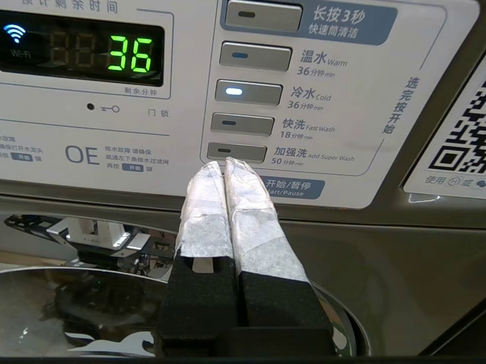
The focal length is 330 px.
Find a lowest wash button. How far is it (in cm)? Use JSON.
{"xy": [235, 151], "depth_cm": 14.7}
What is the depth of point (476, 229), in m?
0.17
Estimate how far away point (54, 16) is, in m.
0.12
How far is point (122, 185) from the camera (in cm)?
16.1
